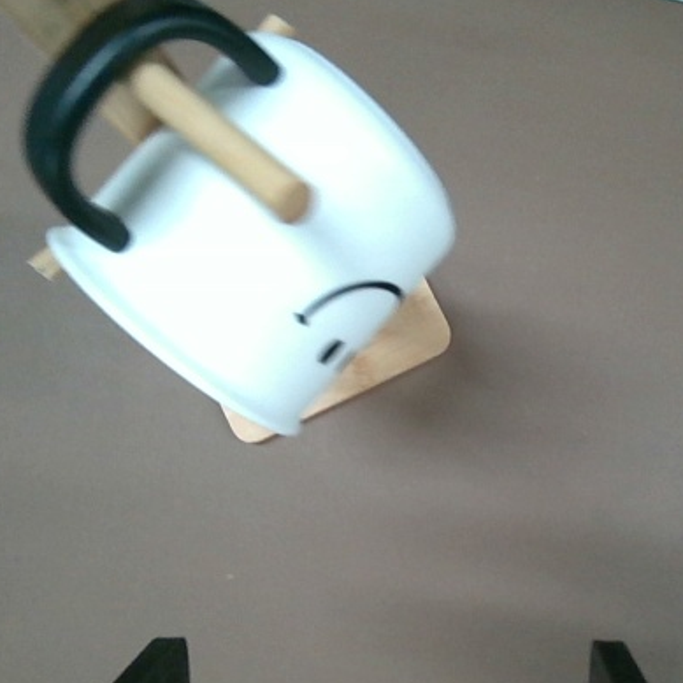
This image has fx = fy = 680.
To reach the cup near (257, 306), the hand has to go left.
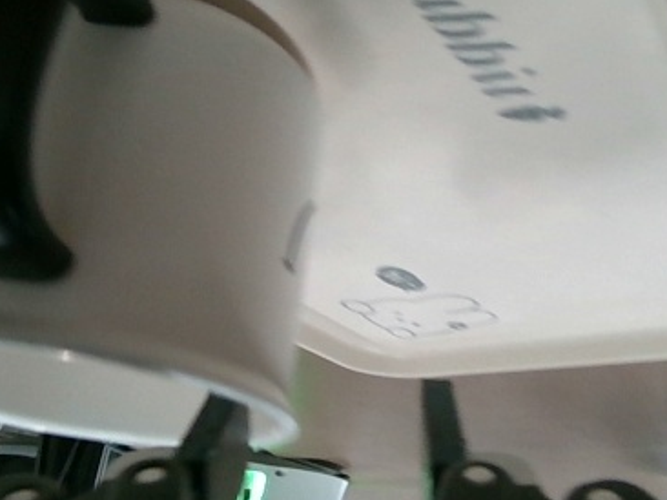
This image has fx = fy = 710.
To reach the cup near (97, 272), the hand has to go left.
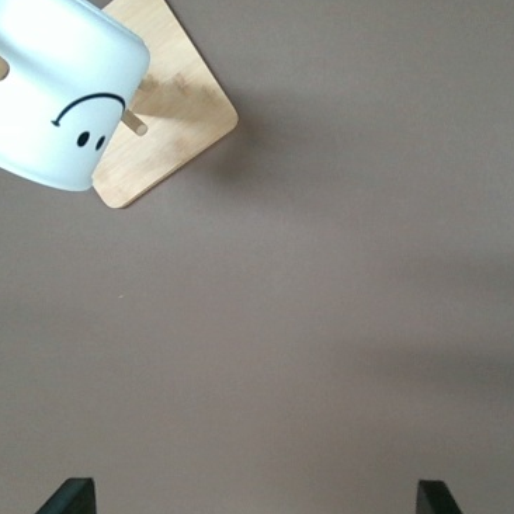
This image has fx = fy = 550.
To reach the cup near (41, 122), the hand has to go left.
